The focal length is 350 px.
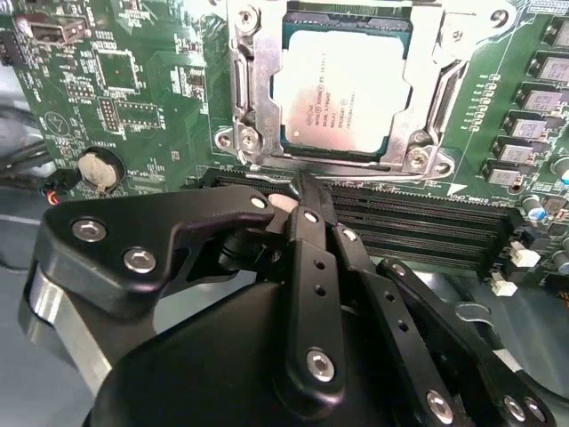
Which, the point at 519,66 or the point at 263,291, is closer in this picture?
the point at 263,291

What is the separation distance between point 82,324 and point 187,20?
114 mm

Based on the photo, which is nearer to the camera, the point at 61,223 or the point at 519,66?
the point at 61,223

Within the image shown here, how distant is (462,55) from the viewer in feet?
0.389

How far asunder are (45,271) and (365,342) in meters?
0.071

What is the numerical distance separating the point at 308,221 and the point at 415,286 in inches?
1.60

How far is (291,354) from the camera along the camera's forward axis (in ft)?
0.203

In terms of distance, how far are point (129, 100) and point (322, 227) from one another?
10.5cm

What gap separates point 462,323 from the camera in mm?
104

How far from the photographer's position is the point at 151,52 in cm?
14.1

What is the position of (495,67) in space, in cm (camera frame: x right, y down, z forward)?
(7.5, -5.1, 12.2)

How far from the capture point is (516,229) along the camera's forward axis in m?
0.146

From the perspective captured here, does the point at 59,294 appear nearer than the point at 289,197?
Yes

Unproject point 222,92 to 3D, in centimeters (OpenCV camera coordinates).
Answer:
(-2.5, -5.0, 14.6)

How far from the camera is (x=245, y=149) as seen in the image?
0.155 meters

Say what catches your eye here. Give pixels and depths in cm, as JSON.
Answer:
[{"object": "cpu", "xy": [343, 86], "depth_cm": 12.8}]

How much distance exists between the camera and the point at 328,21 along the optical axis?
118 millimetres

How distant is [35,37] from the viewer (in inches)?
5.16
